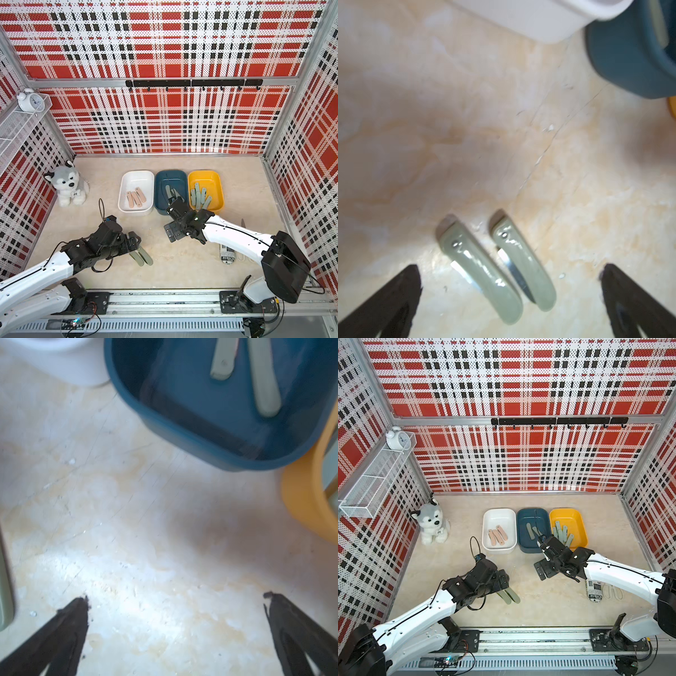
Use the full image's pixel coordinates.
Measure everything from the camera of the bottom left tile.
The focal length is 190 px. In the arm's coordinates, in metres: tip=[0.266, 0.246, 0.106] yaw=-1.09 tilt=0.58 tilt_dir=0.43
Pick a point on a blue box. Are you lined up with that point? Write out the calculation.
Blue box: at (197, 441)
Where the gripper would land: (173, 570)
Gap right in the image ≈ 0.014 m
Gap up in the image ≈ 0.094 m
Image right, in the arm's axes = (cos(yaw), sin(yaw)) = (cos(-1.09), sin(-1.09)) = (0.462, -0.887)
Image up, in the arm's axes = (-sin(yaw), cos(yaw)) = (0.887, 0.462)
Move = gap right × image right + gap up × image up = 0.014 × (0.462, -0.887) + 0.094 × (0.887, 0.462) = (0.090, 0.031) m
Goal = tip + move = (0.266, 0.246) + (0.090, 0.031) = (0.356, 0.277) m
Length of the move = √(0.090² + 0.031²) = 0.095 m
Lined up (within 0.02 m)? 0.095 ≥ 0.02, so no
